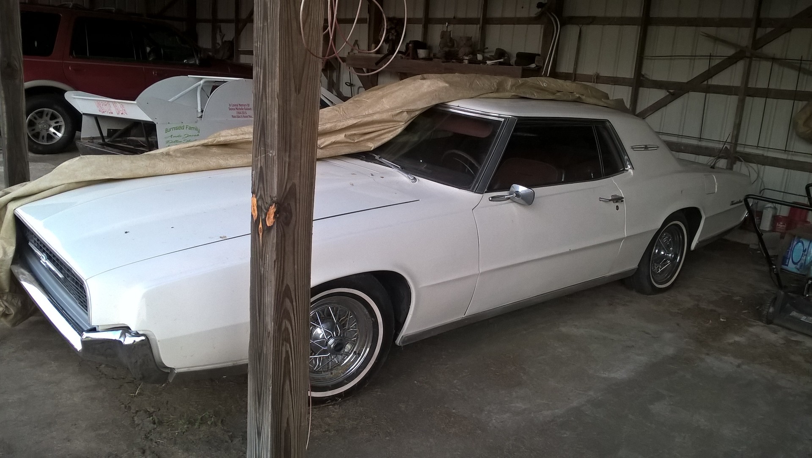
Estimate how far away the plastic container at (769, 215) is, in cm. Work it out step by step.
Opposite edges: (771, 204), (764, 231)
Actual size ~ 31.1 cm
Apparent size = sqrt((771 - 764)**2 + (231 - 204)**2) = 28 px
Focal length ~ 650 px
Depth = focal length * actual size / apparent size = 650 * 31.1 / 28 = 722.0 cm
